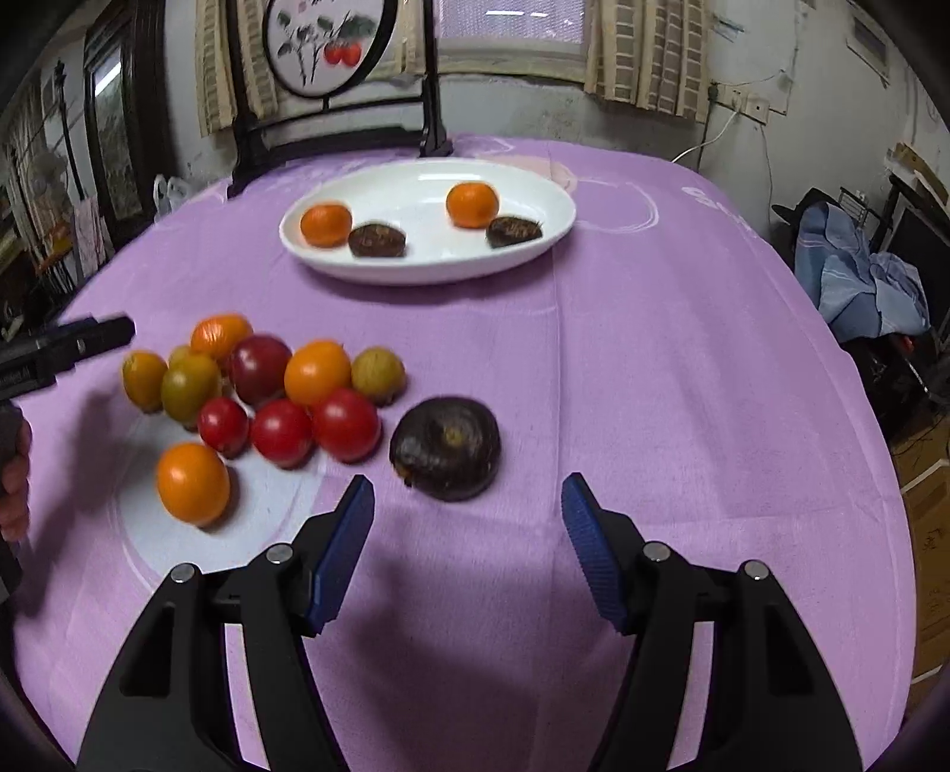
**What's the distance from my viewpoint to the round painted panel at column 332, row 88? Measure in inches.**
14 inches

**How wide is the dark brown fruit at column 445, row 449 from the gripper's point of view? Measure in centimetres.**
4 centimetres

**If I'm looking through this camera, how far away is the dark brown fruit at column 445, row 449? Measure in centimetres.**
13 centimetres

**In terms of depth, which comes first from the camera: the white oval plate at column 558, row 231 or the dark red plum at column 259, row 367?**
the dark red plum

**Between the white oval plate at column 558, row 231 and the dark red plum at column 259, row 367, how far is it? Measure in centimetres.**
21 centimetres

